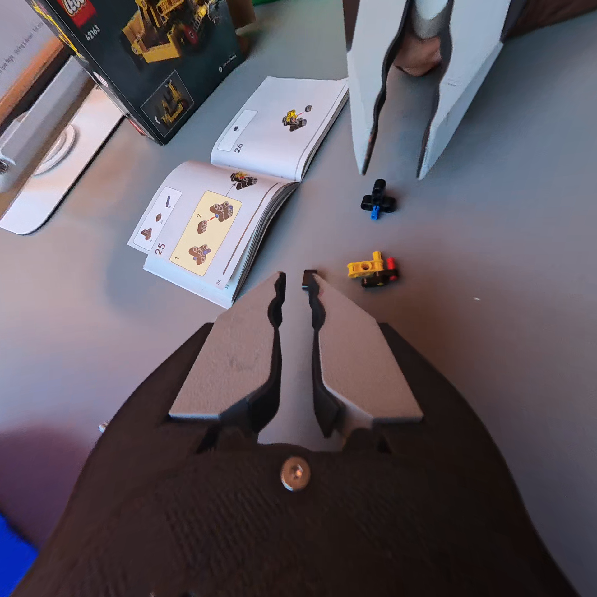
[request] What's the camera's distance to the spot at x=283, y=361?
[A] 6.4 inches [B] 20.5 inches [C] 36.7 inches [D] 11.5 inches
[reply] A
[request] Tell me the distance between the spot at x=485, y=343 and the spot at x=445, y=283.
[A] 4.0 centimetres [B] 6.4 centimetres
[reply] A
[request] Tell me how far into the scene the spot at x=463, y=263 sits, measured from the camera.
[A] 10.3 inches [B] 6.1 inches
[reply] B
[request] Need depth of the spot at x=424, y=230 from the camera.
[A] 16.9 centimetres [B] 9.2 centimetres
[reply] A
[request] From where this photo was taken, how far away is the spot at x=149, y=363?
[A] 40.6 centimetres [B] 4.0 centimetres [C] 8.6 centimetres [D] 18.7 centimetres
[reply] D
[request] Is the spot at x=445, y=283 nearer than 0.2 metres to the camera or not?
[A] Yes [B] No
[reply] A
